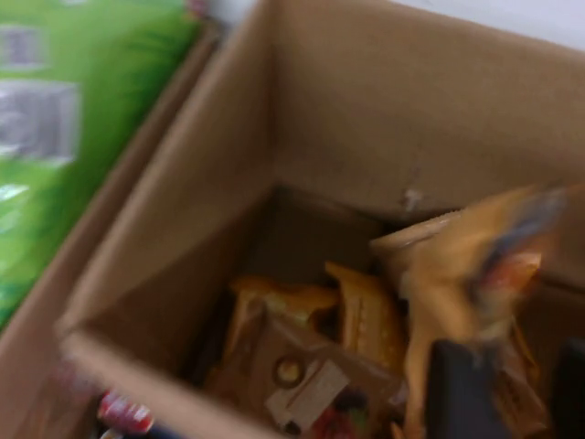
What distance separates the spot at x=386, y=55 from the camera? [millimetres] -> I'd say 252 mm.
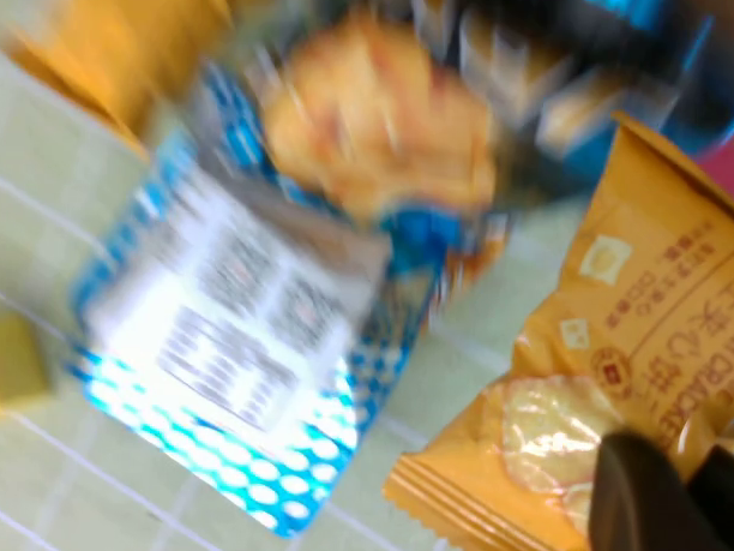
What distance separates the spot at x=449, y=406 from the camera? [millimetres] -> I'd say 282 mm.
